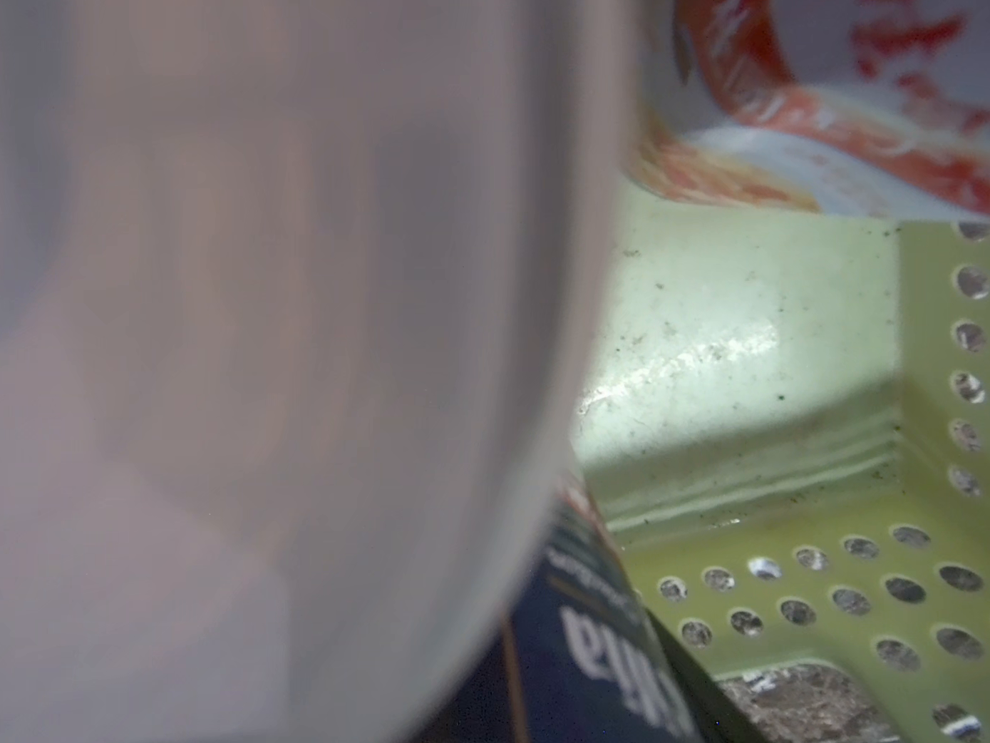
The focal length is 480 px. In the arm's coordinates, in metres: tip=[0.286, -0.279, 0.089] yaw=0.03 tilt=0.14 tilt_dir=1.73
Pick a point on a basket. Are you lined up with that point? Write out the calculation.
Basket: pixel (854, 439)
Where the gripper would land: (437, 423)
Gap right in the picture ≈ 0.139 m
Gap up in the picture ≈ -0.002 m
Picture right, in the arm's axes = (cos(yaw), sin(yaw)) = (cos(0.03), sin(0.03)) = (1.000, 0.030)
Picture up, in the arm's axes = (-sin(yaw), cos(yaw)) = (-0.030, 1.000)
Move = gap right * picture right + gap up * picture up = 0.139 * (1.000, 0.030) + (-0.002) * (-0.030, 1.000) = (0.139, 0.002) m
Target = tip + move = (0.286, -0.279) + (0.139, 0.002) = (0.425, -0.277) m
Distance to move = sqrt(0.139^2 + 0.002^2) = 0.139 m
Lined up (within 0.02 m)? 0.139 >= 0.02, so no
